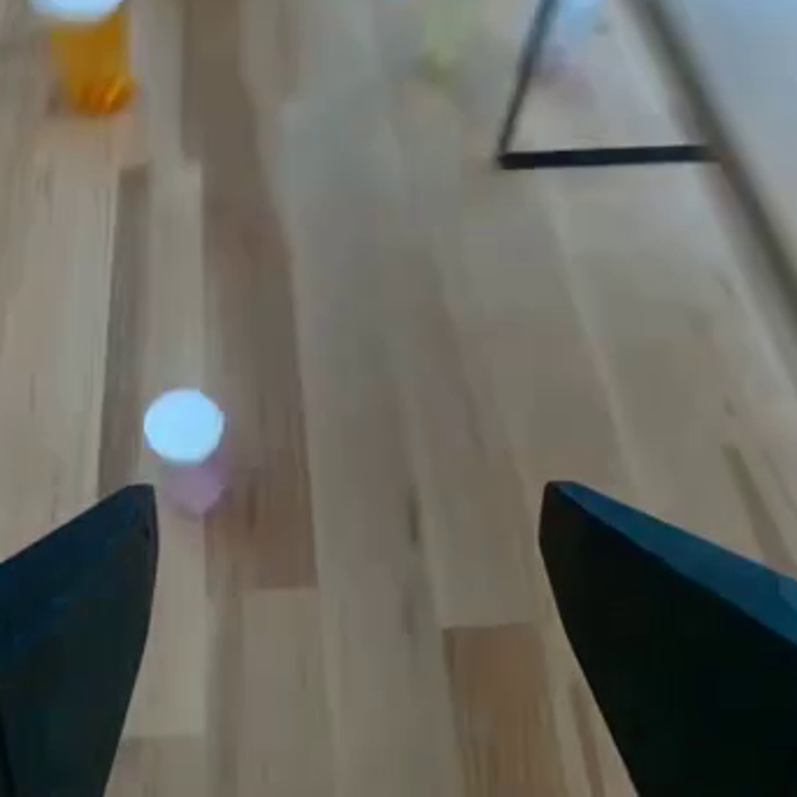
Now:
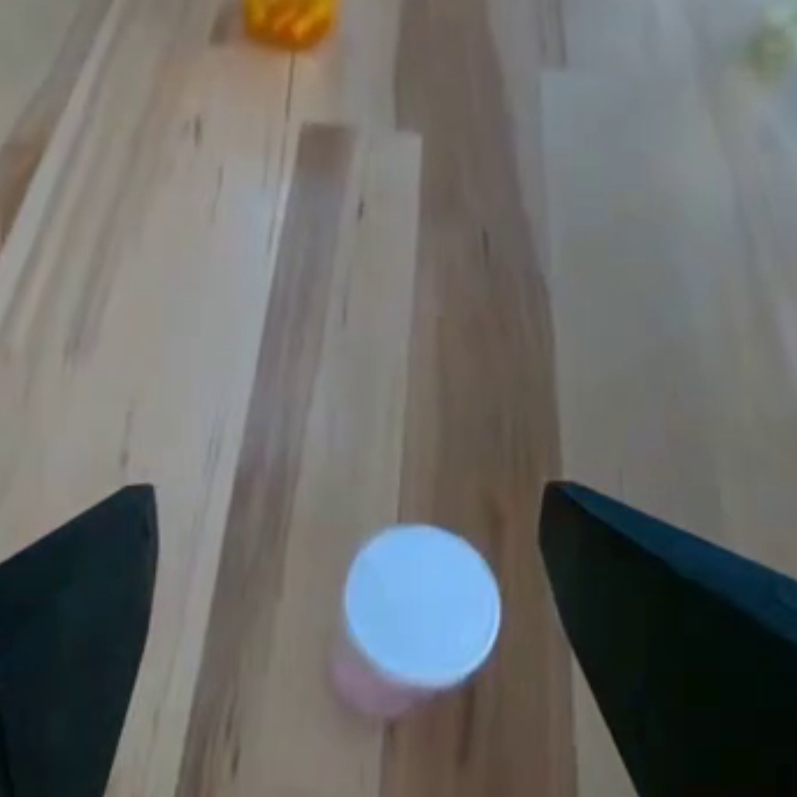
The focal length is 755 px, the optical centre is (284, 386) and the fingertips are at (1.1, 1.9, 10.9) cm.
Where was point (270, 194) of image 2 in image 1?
[103, 225]
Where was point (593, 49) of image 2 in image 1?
[316, 79]
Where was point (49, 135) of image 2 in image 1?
out of view
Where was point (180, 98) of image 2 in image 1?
[32, 162]
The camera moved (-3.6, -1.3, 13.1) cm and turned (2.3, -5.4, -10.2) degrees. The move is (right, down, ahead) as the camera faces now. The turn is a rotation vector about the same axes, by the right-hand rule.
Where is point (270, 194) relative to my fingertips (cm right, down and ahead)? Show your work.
Match in image 1: (103, 225)
Lens distortion: small
Without the rotation = (103, 225) rotated by (-2.3, 5.4, 10.2) degrees = (205, 236)
Disparity in x = 205 - 270 = -65 px
Pixels from centre = 205 - 284 = -79 px
Depth = (focal length * move right - pixels from centre * move ahead) / disparity = (755 * (-3.6) - (-79) * 13.1) / (-65) = (-2718 - (-1034.9)) / (-65) = -1683.1 / (-65) = 25.9 cm
Right of the camera = (x - centre x) * depth / focal length = (270 - 284) * 25.9 / 755 = -0.5 cm
Down from the camera = (y - centre y) * depth / focal length = (194 - 386) * 25.9 / 755 = -6.6 cm
From the fingertips = (right, down, depth) - fingertips = (-0.5, -6.6, 25.9) - (1.1, 1.9, 10.9) = (-1.6, -8.5, 15.0) cm
Between the fingers? no
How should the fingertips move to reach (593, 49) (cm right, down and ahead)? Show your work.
Match in image 1: (316, 79)
Lens distortion: small
Without the rotation = (316, 79) rotated by (-2.3, 5.4, 10.2) degrees = (438, 127)
Disparity in x = 438 - 593 = -155 px
Pixels from centre = 438 - 284 = 154 px
Depth = (focal length * move right - pixels from centre * move ahead) / disparity = (755 * (-3.6) - 154 * 13.1) / (-155) = (-2718 - 2017.4) / (-155) = -4735.4 / (-155) = 30.6 cm
Right of the camera: about 12.6 cm
Down from the camera: about -13.8 cm
From the fingertips = (right, down, depth) - fingertips = (12.6, -13.8, 30.6) - (1.1, 1.9, 10.9) = (11.5, -15.7, 19.7) cm
Between the fingers? no
